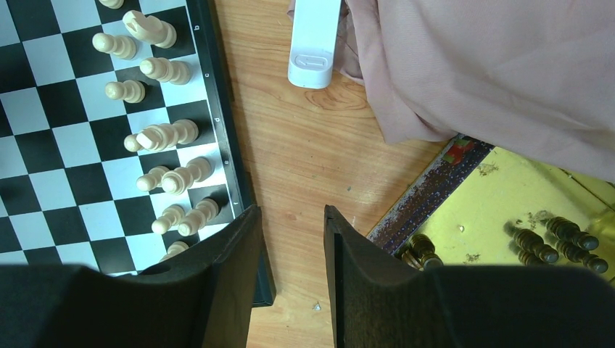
Question: Which is closest to the gripper fingers — the pink cloth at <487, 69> or the board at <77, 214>?
Answer: pink cloth

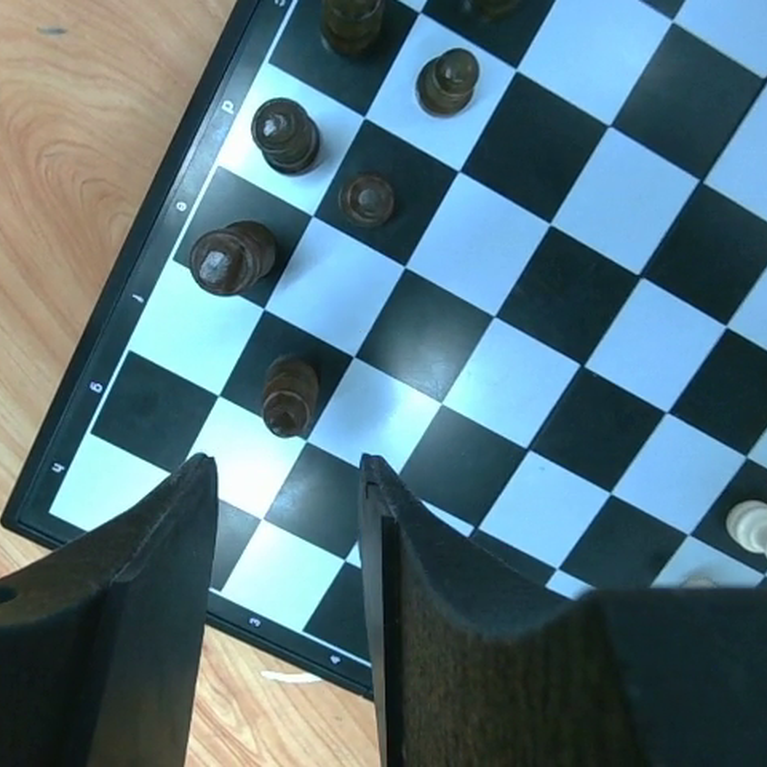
Question: Which is closest to the gripper fingers — the small dark pawn at <449, 75> or the board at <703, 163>?
Answer: small dark pawn

